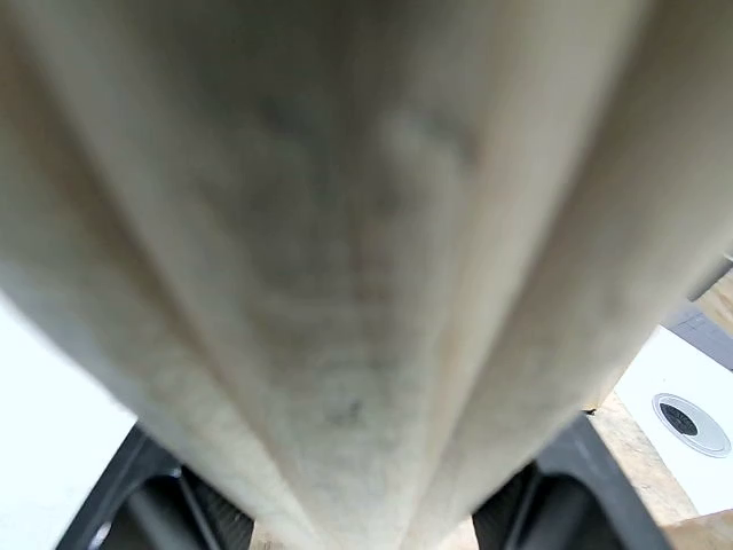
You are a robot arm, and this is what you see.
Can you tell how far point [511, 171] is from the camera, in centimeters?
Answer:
About 4.0 centimeters
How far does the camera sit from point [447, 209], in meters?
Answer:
About 0.040 meters
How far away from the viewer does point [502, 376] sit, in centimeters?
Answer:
About 5.1 centimeters
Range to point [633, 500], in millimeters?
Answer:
About 47 millimeters
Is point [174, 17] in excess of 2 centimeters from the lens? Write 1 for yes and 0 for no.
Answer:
1
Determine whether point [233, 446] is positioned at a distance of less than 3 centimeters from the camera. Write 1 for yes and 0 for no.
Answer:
0
